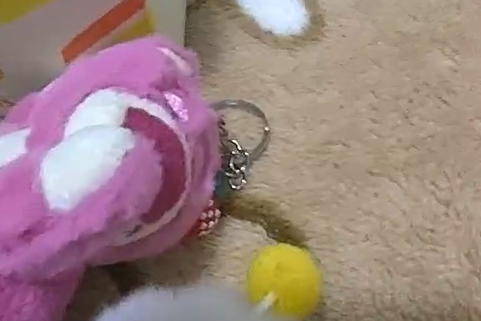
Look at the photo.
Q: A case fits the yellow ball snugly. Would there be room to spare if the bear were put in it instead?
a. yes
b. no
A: b
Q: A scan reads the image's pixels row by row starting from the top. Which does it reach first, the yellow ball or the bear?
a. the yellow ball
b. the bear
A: b
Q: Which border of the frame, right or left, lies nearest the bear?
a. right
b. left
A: b
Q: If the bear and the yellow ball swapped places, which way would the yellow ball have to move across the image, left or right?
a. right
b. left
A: b
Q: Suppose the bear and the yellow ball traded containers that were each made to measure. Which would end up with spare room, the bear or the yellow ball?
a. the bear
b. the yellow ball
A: b
